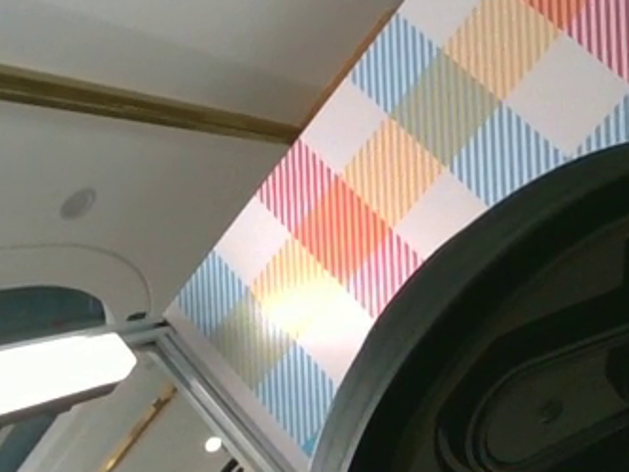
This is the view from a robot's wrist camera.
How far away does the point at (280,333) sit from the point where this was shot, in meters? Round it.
Depth: 0.87 meters.
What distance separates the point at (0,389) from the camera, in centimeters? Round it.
That's 66 centimeters.
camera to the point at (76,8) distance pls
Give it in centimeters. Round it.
I'd estimate 214 centimeters.
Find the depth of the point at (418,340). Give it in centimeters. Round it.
Roughly 8 centimeters from the viewpoint.
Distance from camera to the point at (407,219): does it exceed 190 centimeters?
no
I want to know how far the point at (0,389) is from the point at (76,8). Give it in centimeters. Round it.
approx 172 centimeters
